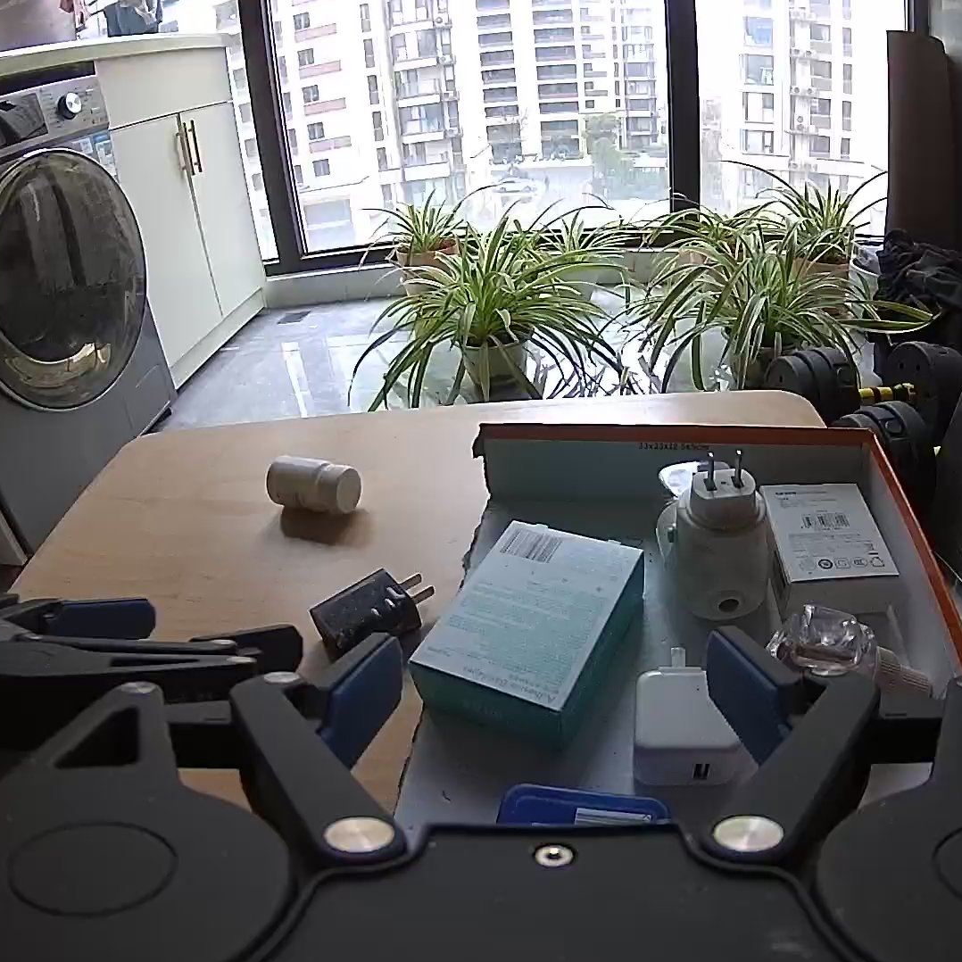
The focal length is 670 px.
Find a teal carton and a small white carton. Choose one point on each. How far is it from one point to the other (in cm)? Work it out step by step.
Teal carton: at (542, 624), depth ≈ 27.5 cm
Small white carton: at (827, 541), depth ≈ 30.9 cm
Difference across the image ≈ 14.3 cm
Depth difference = 30.9 - 27.5 = 3.4 cm
Total distance = sqrt(difference across the image^2 + depth difference^2) = sqrt(14.3^2 + 3.4^2) = 14.7 cm
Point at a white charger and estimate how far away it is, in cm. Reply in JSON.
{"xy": [680, 727], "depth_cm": 23.0}
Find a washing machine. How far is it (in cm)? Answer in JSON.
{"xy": [31, 269], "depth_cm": 86.0}
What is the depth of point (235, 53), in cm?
149.9
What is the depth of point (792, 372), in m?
1.000
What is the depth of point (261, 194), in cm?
178.0
